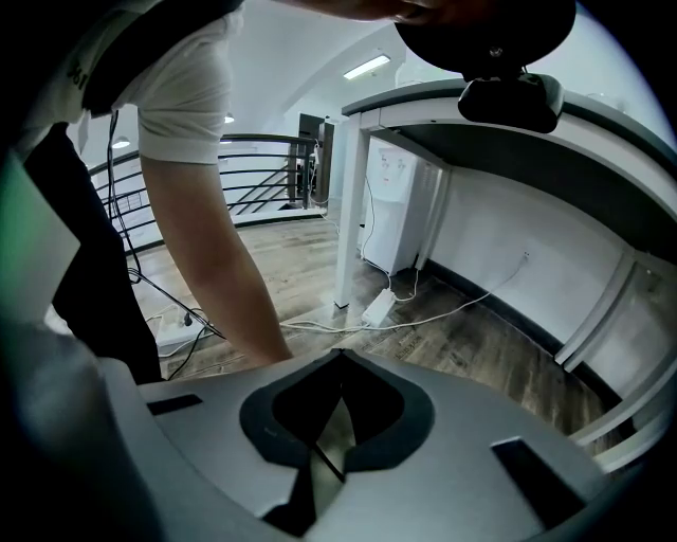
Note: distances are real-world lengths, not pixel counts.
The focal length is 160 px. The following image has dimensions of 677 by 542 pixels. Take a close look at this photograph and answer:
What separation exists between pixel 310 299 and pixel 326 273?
24.5 centimetres

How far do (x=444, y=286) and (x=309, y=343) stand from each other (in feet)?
2.967

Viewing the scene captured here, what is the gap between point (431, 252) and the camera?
103.3cm

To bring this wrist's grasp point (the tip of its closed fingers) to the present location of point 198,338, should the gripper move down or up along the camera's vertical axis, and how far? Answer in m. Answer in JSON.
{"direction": "down", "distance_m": 0.210}

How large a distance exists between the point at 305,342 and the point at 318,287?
1.126 ft

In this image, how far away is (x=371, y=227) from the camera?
100.3cm

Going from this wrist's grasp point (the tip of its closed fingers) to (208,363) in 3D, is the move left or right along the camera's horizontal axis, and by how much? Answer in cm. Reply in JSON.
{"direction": "left", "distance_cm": 45.0}

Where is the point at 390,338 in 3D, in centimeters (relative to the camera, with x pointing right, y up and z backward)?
(19.7, -26.3, -59.1)

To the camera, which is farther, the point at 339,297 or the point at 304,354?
the point at 339,297

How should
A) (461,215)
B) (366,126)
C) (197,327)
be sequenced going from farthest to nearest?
(461,215)
(197,327)
(366,126)

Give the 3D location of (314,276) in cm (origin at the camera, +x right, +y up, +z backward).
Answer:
(-15.4, -2.8, -92.1)

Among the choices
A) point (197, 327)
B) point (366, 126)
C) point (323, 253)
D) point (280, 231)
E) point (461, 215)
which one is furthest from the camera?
point (280, 231)

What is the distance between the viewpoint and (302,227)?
1.716 m

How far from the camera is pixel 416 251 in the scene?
1.040 m

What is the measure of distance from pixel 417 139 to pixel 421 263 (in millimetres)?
800

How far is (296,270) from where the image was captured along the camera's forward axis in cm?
96.6

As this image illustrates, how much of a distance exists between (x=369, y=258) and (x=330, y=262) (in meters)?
0.275

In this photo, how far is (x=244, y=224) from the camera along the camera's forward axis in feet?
5.328

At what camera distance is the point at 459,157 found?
0.512 meters

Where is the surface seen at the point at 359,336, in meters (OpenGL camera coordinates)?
(0.070, -0.249, -0.594)

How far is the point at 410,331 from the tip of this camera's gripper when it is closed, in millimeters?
632

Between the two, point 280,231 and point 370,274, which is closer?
point 370,274

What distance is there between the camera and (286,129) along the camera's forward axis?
2985 mm

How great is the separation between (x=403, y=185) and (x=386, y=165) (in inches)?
6.80

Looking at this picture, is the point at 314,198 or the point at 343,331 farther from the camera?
the point at 314,198

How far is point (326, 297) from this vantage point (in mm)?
775

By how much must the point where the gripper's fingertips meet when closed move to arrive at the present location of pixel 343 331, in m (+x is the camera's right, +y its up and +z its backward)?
(0.015, -0.183, -0.499)
